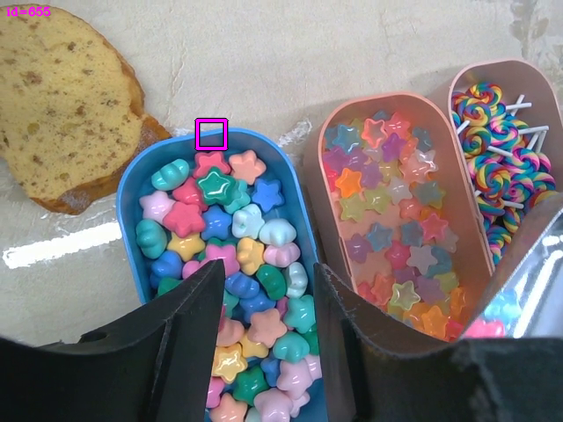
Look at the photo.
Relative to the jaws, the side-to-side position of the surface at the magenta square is 3.4 centimetres to the left.
